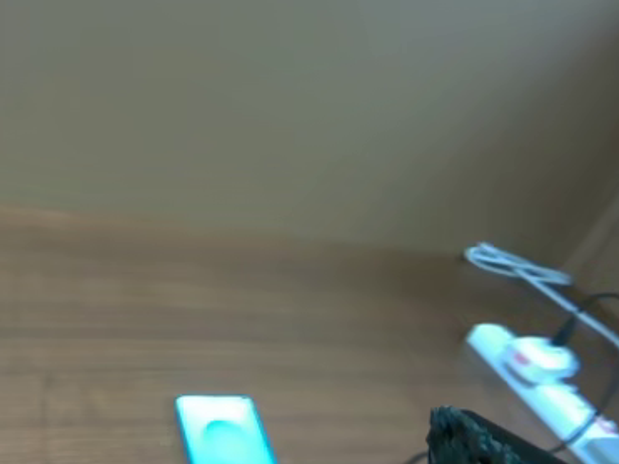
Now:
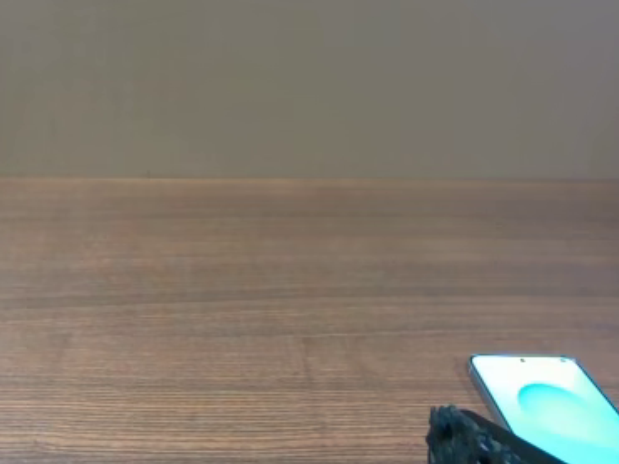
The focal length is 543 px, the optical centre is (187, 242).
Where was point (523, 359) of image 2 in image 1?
[214, 399]
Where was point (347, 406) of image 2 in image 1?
[72, 442]
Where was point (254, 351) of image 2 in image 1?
out of view
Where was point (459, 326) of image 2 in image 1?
[175, 368]
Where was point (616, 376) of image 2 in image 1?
[274, 411]
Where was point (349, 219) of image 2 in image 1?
[108, 259]
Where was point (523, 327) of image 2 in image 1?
[222, 370]
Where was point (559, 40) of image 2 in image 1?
[288, 131]
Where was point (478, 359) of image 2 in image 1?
[182, 399]
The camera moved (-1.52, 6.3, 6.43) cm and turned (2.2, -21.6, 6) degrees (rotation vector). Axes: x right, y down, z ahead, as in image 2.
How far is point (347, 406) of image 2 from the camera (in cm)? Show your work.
Match in image 1: (72, 442)
Lens distortion: small
With the camera's turn undone = (72, 442) rotated by (-2.2, 21.6, -6) degrees = (302, 466)
Parallax in y = 466 - 406 = 60 px
Pixels from centre = 466 - 242 = 224 px
Depth = (focal length * move down - pixels from centre * move ahead) / parallax = (543 * 6.3 - 224 * 6.43) / 60 = (3420.9 - 1440.32) / 60 = 1980.58 / 60 = 33.0 cm
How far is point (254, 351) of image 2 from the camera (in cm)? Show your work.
Match in image 1: out of view, so can't triangulate
Depth by eye ≈ 37.0 cm
